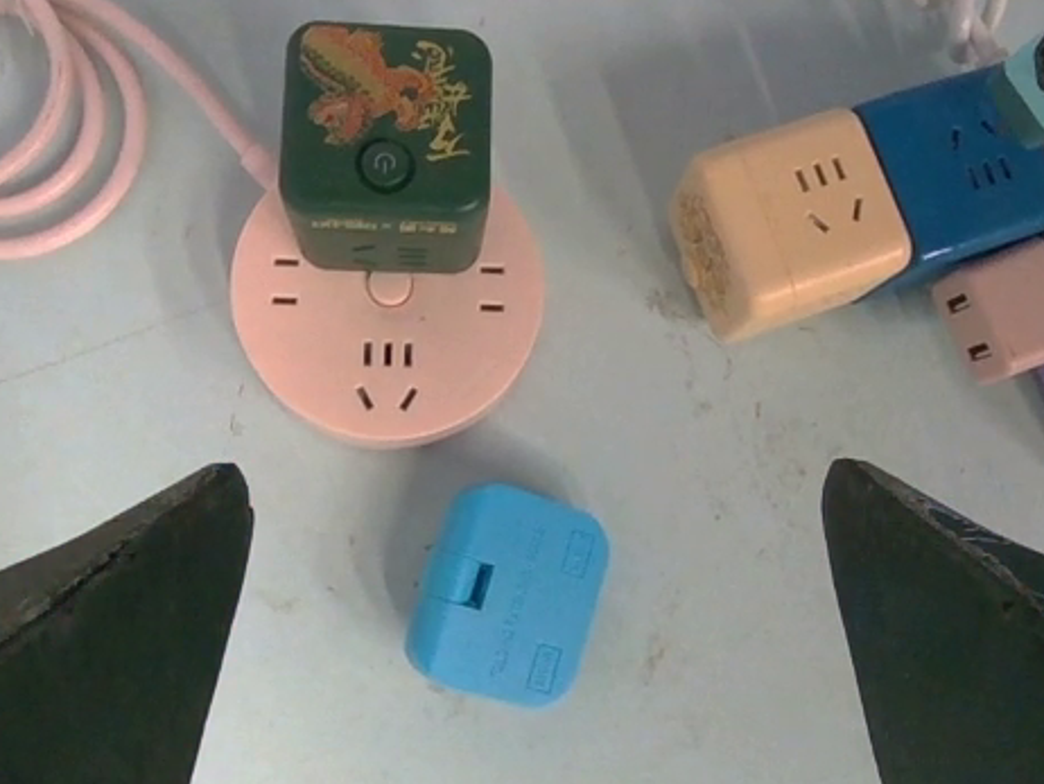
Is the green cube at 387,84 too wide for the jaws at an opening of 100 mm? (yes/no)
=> no
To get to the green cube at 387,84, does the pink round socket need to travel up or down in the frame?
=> up
